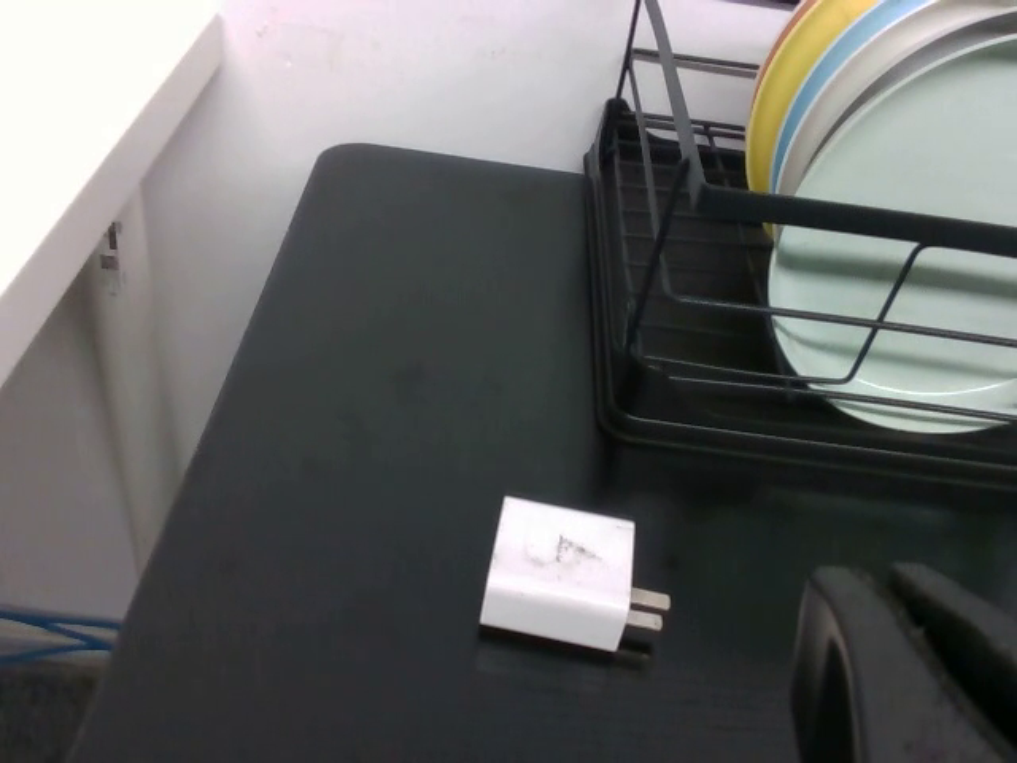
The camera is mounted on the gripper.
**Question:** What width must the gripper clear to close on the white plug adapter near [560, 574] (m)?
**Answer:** Somewhere near 0.052 m.

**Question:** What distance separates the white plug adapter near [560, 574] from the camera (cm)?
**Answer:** Close to 35.7 cm.

